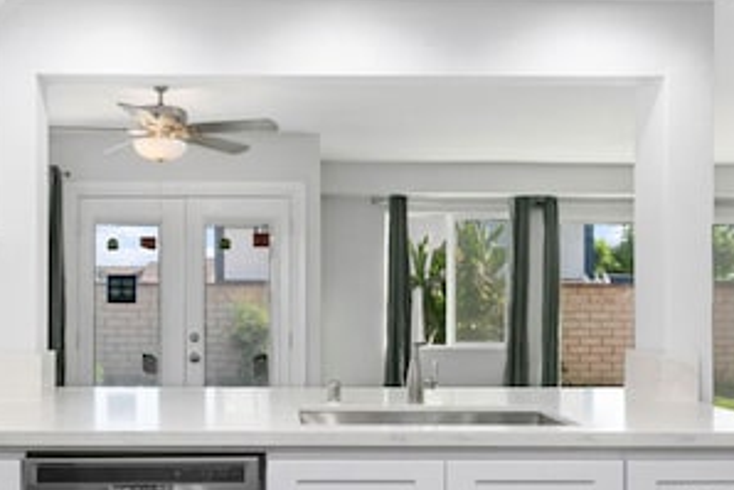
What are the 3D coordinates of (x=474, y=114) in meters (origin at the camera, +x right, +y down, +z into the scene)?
(0.66, -0.81, 5.91)

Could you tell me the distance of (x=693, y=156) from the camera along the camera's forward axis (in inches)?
121

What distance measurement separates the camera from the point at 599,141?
6889mm

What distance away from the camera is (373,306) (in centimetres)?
782

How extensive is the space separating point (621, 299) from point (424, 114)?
349 centimetres

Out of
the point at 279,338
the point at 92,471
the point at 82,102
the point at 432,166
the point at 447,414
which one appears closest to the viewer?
the point at 92,471

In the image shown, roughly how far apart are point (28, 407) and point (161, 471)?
2.22ft

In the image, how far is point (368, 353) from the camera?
777 centimetres

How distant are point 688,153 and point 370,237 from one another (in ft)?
16.1

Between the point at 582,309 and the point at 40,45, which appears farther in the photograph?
the point at 582,309

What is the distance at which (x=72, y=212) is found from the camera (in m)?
6.35

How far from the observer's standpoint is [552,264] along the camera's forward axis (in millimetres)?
7916

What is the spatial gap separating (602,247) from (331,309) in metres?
2.59

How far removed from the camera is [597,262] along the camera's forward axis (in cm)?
850

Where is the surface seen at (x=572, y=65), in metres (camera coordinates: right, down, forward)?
(0.66, -0.58, 3.10)

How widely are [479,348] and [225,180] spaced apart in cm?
283

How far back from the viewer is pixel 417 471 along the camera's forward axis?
2.29m

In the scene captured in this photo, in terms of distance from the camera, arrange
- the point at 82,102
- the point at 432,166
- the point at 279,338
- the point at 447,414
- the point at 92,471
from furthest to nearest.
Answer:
the point at 432,166
the point at 279,338
the point at 82,102
the point at 447,414
the point at 92,471

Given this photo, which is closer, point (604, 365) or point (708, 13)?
point (708, 13)

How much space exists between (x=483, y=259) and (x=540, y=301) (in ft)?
1.98

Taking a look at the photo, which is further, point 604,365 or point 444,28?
point 604,365

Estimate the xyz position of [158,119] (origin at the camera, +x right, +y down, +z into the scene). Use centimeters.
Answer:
(-107, -64, 471)

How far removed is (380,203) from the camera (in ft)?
25.8
